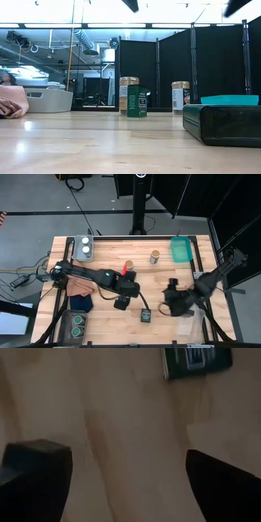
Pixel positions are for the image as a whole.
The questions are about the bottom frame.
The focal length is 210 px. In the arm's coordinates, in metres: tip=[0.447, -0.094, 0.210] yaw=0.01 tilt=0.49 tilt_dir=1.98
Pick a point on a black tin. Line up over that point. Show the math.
Black tin: at (196, 353)
Where the gripper would land: (148, 450)
Gap right in the picture ≈ 0.066 m
Gap up in the picture ≈ 0.124 m
Picture right, in the arm's axes = (cos(yaw), sin(yaw)) = (cos(0.01), sin(0.01)) = (1.000, 0.010)
Picture up, in the arm's axes = (-sin(yaw), cos(yaw)) = (-0.010, 1.000)
Move = gap right * picture right + gap up * picture up = 0.066 * (1.000, 0.010) + 0.124 * (-0.010, 1.000) = (0.065, 0.125) m
Target = tip + move = (0.447, -0.094) + (0.065, 0.125) = (0.512, 0.031) m
Distance to move = sqrt(0.065^2 + 0.125^2) = 0.141 m
Lined up to begin with (within 0.02 m)? 0.141 >= 0.02, so no
